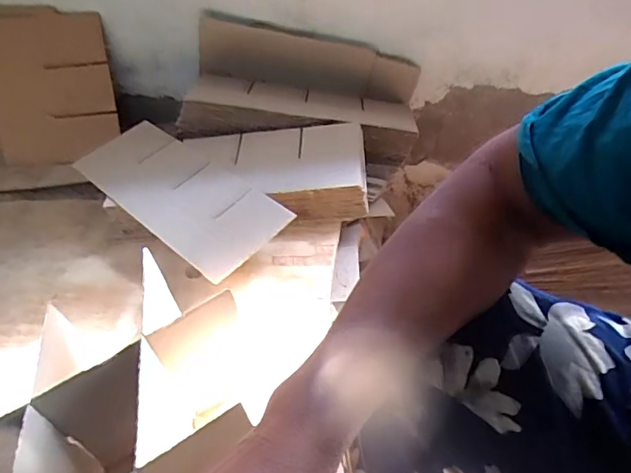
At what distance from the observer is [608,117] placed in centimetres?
24.9

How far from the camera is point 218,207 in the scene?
2.185ft

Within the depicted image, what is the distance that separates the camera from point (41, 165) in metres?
0.855

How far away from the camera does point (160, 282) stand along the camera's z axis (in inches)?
20.54

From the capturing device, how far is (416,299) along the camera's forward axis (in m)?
0.316

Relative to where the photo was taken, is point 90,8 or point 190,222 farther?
point 90,8

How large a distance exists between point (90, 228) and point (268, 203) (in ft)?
0.907

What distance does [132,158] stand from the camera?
0.766 metres

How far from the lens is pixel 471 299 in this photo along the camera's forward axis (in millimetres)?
318

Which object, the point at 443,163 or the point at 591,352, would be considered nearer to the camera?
the point at 591,352

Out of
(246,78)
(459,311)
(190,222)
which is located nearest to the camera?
(459,311)

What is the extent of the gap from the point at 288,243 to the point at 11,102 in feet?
1.731

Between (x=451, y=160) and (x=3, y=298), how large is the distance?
76.4 centimetres

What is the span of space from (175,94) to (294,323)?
493mm

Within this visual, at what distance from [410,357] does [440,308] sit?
0.036 m

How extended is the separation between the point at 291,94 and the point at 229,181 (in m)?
0.232

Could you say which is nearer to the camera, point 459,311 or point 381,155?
point 459,311

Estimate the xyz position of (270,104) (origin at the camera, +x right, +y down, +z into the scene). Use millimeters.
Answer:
(-67, -200, 791)

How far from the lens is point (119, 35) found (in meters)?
0.828

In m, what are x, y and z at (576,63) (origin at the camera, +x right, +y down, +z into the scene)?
(0.421, -0.279, 0.825)

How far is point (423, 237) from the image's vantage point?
0.307 meters

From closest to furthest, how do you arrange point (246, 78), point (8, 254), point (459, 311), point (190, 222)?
point (459, 311), point (190, 222), point (8, 254), point (246, 78)

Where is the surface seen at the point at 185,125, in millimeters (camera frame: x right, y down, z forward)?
(-194, -165, 786)
